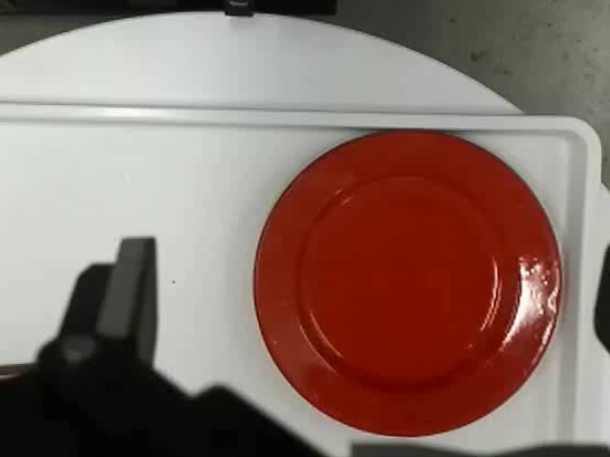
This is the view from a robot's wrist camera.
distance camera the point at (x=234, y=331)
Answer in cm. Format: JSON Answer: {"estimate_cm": 70.6}
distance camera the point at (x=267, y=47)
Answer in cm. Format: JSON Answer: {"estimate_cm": 67.7}
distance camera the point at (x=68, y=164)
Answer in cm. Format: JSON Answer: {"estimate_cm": 67.0}
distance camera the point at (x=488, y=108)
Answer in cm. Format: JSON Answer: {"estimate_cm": 69.9}
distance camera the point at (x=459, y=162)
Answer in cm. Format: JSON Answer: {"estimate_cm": 69.2}
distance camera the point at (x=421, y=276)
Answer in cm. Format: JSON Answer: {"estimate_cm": 71.8}
